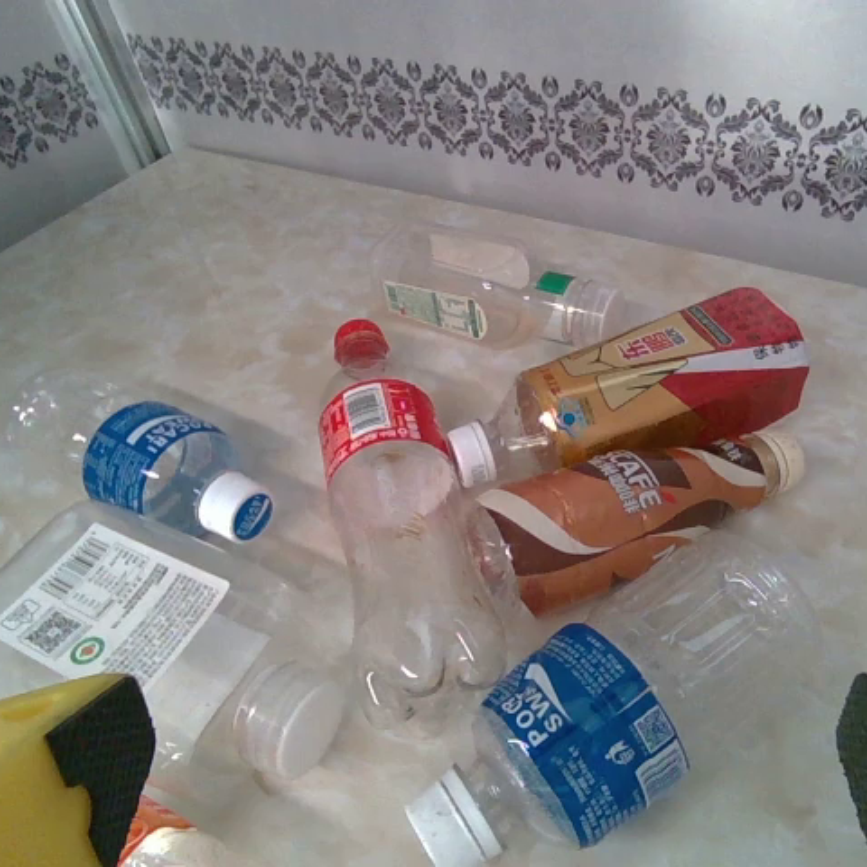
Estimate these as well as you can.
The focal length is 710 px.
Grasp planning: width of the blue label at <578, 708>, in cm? 4.6 cm
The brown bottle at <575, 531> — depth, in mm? 290 mm
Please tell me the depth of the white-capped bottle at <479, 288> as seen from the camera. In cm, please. 43.8 cm
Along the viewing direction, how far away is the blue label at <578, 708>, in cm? 23.5 cm
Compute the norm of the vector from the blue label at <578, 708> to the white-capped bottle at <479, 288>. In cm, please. 27.6 cm
